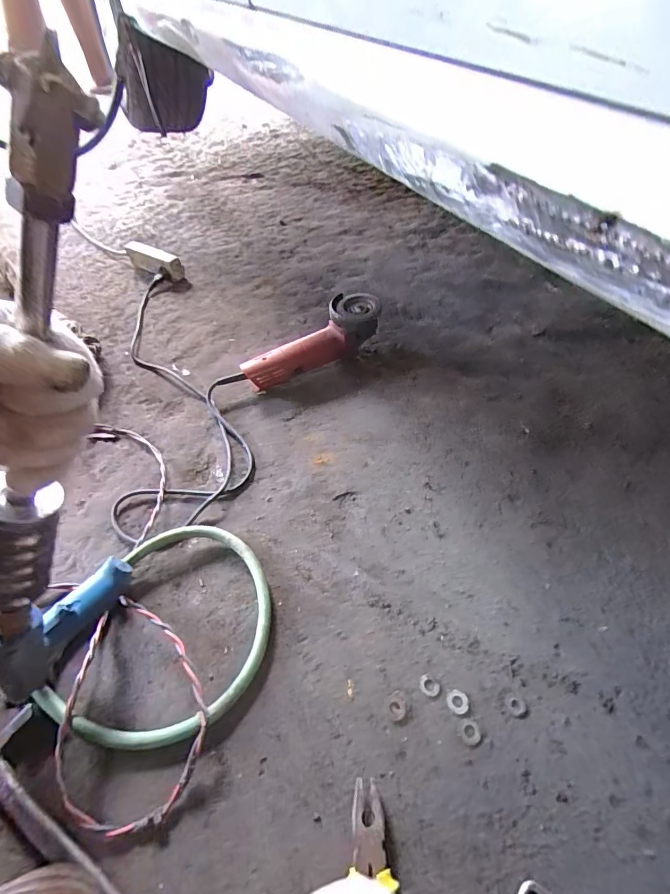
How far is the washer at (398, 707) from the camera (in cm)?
48.4
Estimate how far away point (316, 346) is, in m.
0.77
